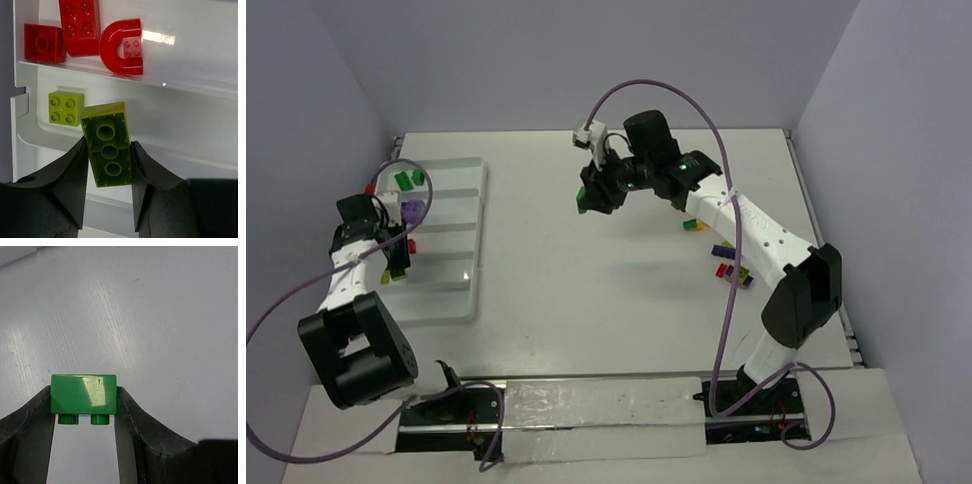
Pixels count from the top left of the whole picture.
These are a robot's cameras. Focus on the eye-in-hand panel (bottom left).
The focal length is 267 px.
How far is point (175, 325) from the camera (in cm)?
39.5
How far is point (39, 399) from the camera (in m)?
0.120
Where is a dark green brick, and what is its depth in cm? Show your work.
Location: (83, 393)
Endpoints: (83, 374), (83, 415)
Span in the image = 415 - 374 = 41 px
Actual span: about 2.0 cm
Distance = focal length * actual span / span in the image = 267 * 2.0 / 41 = 13.0 cm
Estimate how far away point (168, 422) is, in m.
0.374
